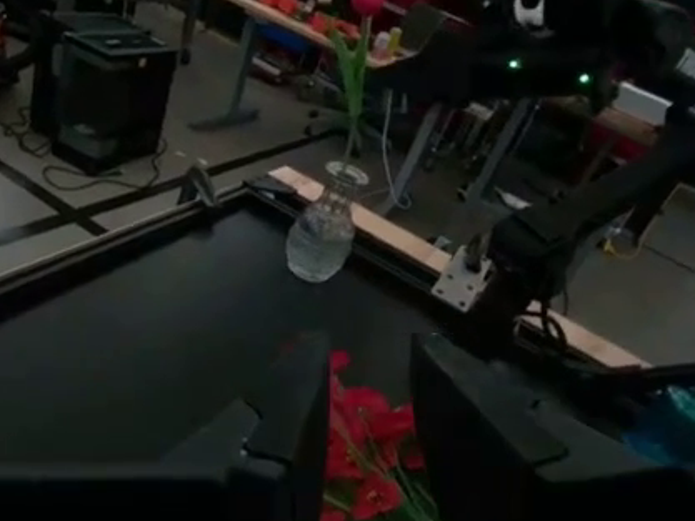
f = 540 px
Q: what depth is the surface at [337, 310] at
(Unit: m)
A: Roughly 0.611 metres from the viewpoint.
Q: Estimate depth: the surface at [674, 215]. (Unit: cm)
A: Close to 484.1 centimetres.
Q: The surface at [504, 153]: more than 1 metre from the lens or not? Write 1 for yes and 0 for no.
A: 1
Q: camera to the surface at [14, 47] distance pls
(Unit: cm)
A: Depth: 249.6 centimetres.
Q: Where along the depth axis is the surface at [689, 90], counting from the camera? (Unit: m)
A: The camera is 0.578 metres from the surface at [689, 90].
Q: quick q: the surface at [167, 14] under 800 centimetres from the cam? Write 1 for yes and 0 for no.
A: 1
